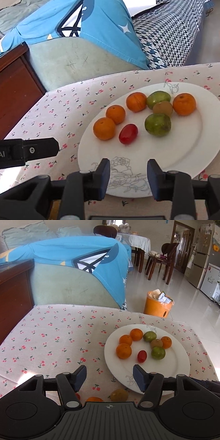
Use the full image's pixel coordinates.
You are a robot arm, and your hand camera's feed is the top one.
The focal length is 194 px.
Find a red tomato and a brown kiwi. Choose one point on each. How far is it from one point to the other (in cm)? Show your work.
Red tomato: at (128, 133), depth ≈ 25.1 cm
Brown kiwi: at (163, 108), depth ≈ 25.1 cm
Difference across the image ≈ 5.6 cm
Depth difference = 25.1 - 25.1 = 0.0 cm
Straight-line distance = sqrt(difference across the image^2 + depth difference^2) = sqrt(5.6^2 + 0.0^2) = 5.6 cm
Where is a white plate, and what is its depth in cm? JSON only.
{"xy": [210, 135], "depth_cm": 20.4}
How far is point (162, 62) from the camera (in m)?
0.475
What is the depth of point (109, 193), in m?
0.195
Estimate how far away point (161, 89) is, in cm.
31.6
